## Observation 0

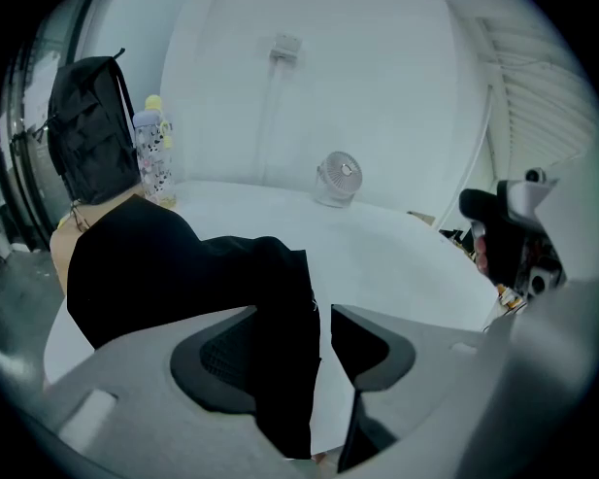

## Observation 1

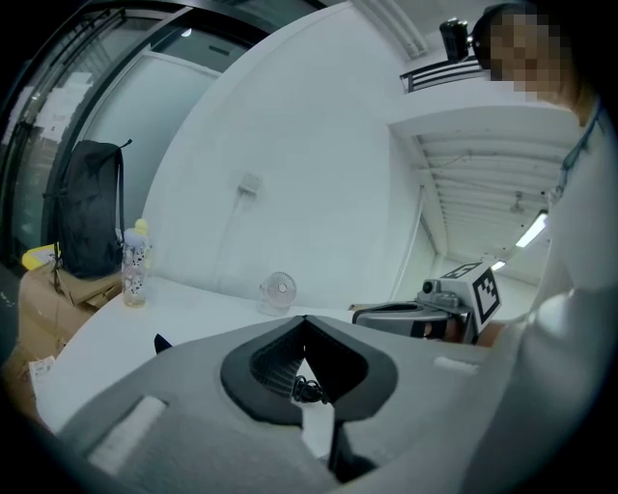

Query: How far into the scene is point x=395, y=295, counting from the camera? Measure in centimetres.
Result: I'd say 168.9 cm.
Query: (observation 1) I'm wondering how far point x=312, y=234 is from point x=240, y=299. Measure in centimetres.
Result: Somewhere around 50.1 cm.
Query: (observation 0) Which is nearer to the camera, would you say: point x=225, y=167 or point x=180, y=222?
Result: Looks like point x=180, y=222.
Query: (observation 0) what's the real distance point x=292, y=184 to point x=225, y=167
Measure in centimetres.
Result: Estimated: 26.8 cm.
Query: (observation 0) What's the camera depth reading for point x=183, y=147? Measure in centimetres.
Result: 35.6 cm from the camera.
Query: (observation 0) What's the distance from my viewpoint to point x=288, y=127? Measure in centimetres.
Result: About 44.3 cm from the camera.
